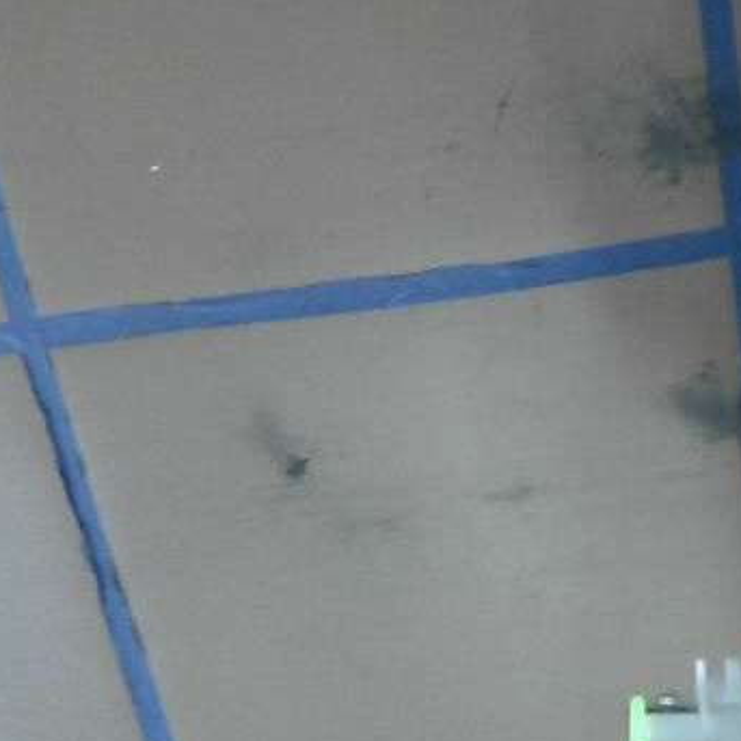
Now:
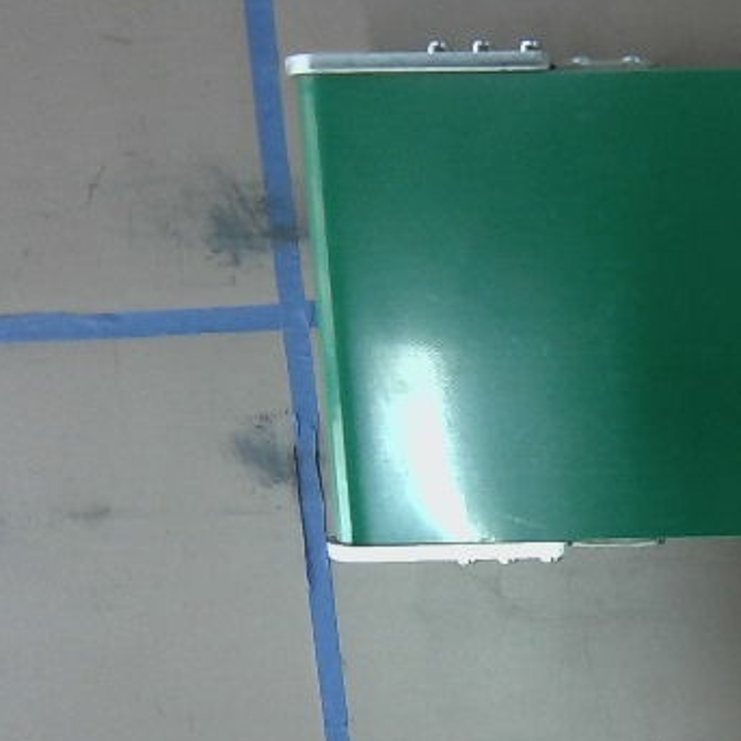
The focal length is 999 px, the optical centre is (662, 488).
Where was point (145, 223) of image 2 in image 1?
[566, 144]
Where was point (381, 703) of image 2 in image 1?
out of view
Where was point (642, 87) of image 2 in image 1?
out of view
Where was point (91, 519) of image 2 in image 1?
[512, 500]
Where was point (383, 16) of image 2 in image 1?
out of view
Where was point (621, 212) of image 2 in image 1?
out of view
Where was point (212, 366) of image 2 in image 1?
[648, 309]
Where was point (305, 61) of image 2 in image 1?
out of view
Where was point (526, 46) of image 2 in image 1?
out of view
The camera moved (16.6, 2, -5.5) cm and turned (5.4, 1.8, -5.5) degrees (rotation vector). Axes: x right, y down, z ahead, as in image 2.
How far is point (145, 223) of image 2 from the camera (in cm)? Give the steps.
Match in image 1: (566, 144)
Lens distortion: small
Corrected for the turn = (566, 144) rotated by (-5.4, -1.8, 5.5) degrees = (566, 237)
Disparity in x = 566 - 145 = 421 px
Pixels from centre = 566 - 662 = -96 px
Depth = (focal length × move right - pixels from centre × move ahead) / disparity = (999 × 16.6 - (-96) × (-5.5)) / 421 = (16583.4 - 528) / 421 = 16055.4 / 421 = 38.1 cm
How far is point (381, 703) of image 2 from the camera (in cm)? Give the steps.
Match in image 1: out of view, so can't triangulate
Depth ≈ 42.7 cm
